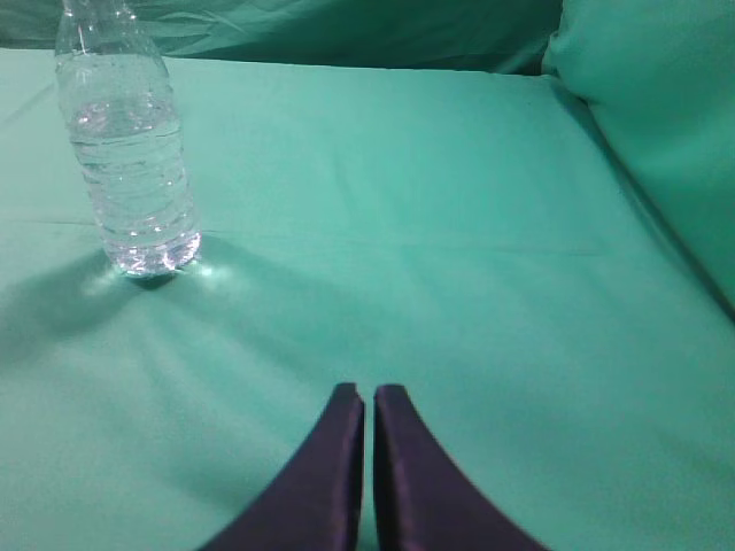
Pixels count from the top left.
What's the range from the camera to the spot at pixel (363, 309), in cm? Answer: 33.5 centimeters
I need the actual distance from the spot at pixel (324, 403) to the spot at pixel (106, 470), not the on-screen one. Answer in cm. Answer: 10.1 centimeters
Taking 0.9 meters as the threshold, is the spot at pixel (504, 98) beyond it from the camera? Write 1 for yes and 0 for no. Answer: 0
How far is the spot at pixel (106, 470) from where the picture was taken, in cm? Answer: 25.2 centimeters
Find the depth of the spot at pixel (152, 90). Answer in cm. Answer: 29.1 centimeters
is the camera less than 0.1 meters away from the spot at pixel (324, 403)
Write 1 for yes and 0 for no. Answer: 0
